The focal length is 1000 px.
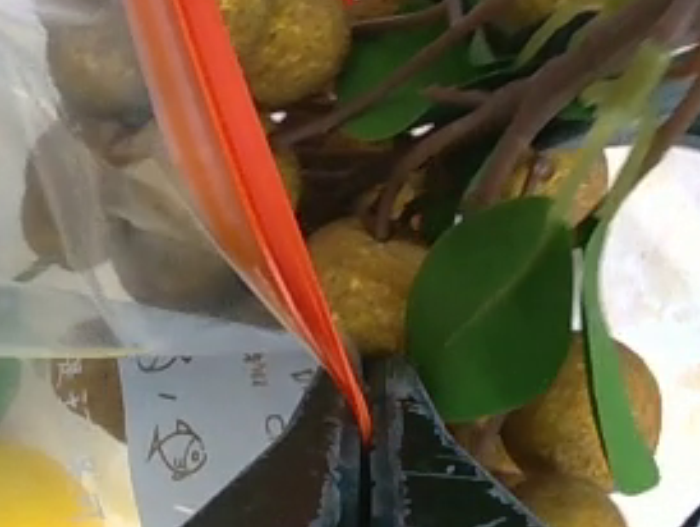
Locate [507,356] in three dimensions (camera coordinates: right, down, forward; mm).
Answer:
(23, 14, 147)

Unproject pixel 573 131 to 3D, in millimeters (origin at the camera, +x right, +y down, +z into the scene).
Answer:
(31, -18, 137)

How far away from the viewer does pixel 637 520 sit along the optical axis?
0.436 m

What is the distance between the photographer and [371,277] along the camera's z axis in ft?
0.512

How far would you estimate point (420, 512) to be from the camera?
3.49 inches

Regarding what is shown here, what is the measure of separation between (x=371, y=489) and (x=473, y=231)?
0.059 meters

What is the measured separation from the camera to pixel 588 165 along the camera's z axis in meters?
0.131

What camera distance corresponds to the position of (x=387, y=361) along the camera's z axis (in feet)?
0.473

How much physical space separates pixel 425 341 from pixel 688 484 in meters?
0.339

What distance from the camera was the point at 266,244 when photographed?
132mm

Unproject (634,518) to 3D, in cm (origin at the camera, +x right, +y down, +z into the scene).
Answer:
(12.5, 11.1, 43.6)

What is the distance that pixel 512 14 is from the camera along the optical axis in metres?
0.149

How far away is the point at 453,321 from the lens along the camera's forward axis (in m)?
0.149

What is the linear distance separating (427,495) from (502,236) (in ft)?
0.195

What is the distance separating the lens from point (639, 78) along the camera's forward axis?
4.59 inches
